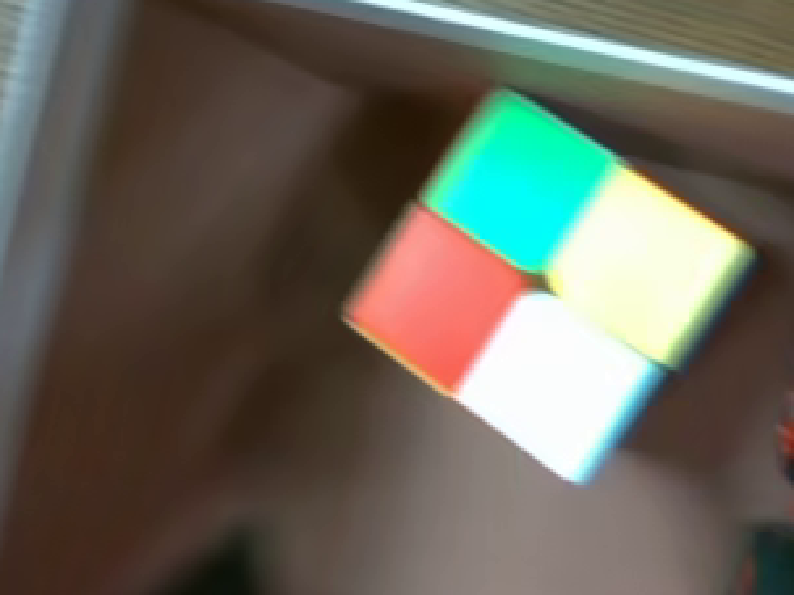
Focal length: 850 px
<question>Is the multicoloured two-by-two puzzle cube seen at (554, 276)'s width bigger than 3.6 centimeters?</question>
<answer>yes</answer>
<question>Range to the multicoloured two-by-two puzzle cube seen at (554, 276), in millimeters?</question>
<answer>145 millimeters</answer>
